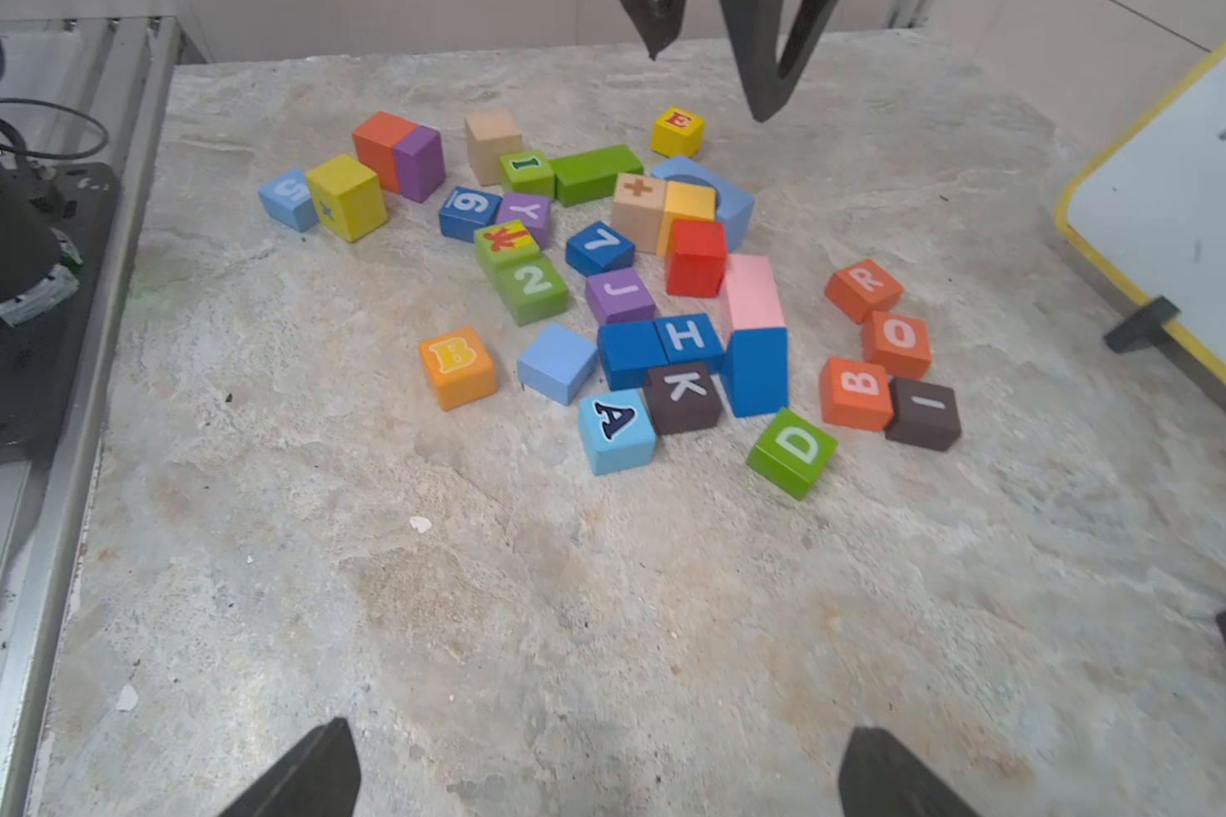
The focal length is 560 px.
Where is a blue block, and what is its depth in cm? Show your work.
Position in the image: (616, 428)
Opposite edges: (583, 440), (650, 422)
Size in the image = sqrt((650 - 583)^2 + (440 - 422)^2) = 69 px
True size ≈ 3.2 cm
Distance from the camera = focal length * true size / size in the image = 560 * 3.2 / 69 = 26.0 cm
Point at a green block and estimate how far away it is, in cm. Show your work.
Position in the image: (794, 449)
Opposite edges: (772, 481), (811, 424)
Size in the image = sqrt((811 - 772)^2 + (481 - 424)^2) = 69 px
True size ≈ 3.3 cm
Distance from the camera = focal length * true size / size in the image = 560 * 3.3 / 69 = 26.8 cm
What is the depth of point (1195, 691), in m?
0.228
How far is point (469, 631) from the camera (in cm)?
22.1
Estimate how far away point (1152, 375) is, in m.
0.328
